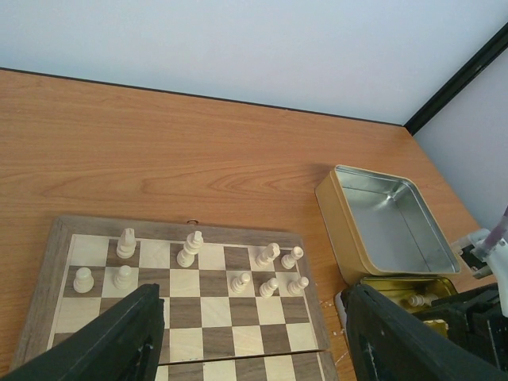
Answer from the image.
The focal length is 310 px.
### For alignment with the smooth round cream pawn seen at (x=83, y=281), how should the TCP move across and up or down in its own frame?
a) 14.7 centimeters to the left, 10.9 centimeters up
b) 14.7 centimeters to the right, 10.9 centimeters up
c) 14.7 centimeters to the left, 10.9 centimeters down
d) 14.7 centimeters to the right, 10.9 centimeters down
c)

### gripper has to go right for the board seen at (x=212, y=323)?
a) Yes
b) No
b)

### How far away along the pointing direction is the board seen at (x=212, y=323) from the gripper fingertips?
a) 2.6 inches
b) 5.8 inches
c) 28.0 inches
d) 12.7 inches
b)

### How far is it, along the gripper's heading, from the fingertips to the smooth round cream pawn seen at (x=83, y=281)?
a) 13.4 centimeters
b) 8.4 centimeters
a)

